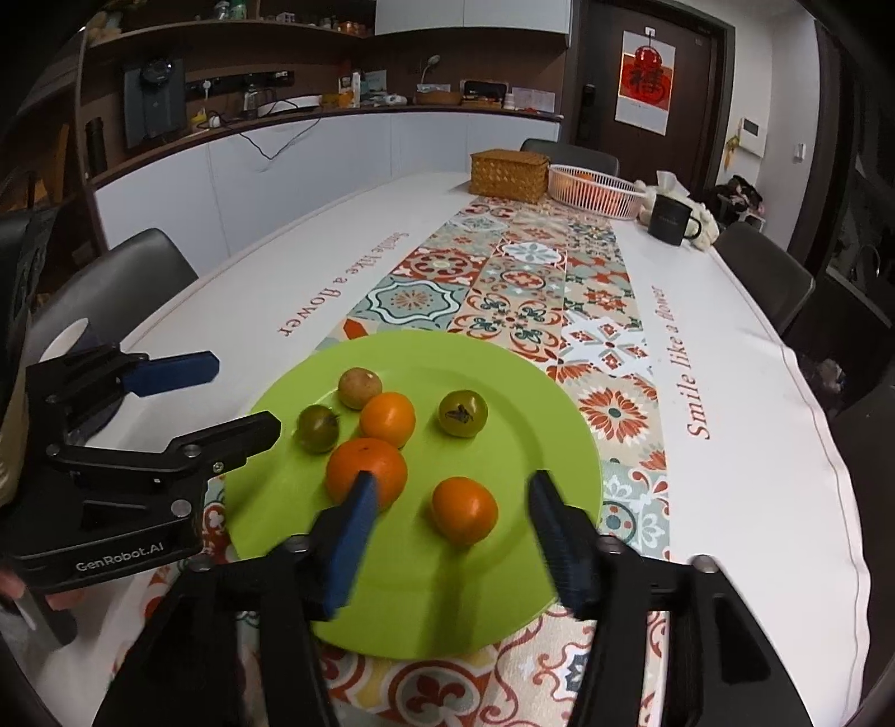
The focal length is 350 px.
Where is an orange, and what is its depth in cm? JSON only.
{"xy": [464, 508], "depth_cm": 15.1}
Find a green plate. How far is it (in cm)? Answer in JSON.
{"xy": [424, 599], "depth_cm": 13.6}
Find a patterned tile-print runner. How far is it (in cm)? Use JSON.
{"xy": [536, 281], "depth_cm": 38.0}
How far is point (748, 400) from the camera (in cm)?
25.5
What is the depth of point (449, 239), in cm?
46.4
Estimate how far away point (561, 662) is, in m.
0.120
